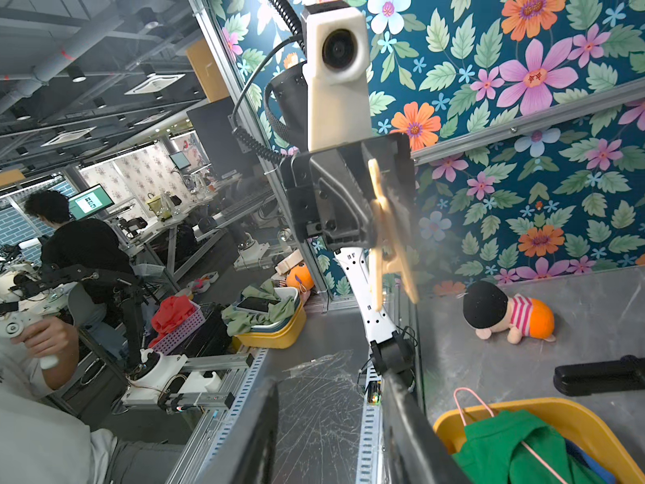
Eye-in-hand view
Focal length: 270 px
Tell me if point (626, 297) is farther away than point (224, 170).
no
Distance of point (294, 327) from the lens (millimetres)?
That's 867 millimetres.
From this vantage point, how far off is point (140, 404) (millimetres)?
About 879 millimetres from the camera.
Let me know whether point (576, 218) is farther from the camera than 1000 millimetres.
no
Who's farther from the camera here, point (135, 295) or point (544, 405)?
Point (135, 295), it's more distant.
